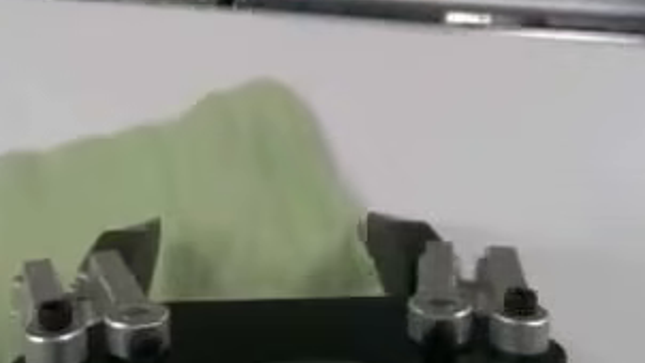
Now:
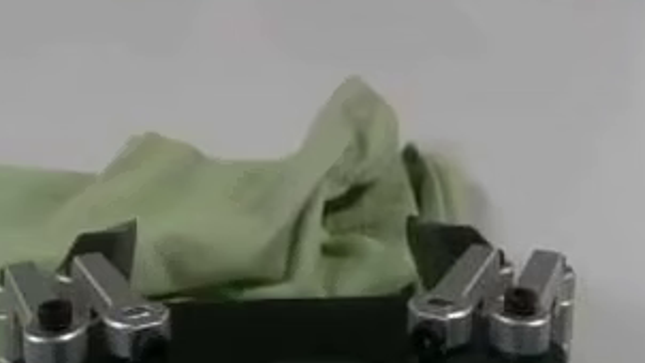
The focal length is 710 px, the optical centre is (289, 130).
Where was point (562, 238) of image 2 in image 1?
out of view
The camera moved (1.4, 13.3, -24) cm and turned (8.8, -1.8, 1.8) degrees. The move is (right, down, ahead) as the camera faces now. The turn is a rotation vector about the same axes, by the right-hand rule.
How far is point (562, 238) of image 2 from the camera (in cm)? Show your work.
Same point in image 1: out of view, so can't triangulate
Depth ≈ 30.7 cm
